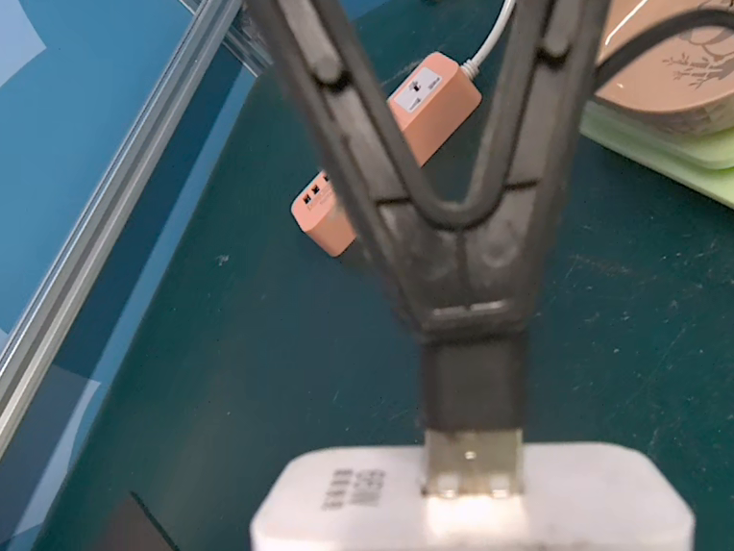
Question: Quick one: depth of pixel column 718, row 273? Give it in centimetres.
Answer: 26.3 cm

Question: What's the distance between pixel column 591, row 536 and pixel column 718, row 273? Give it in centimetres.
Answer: 24.1 cm

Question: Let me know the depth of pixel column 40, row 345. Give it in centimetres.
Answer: 55.7 cm

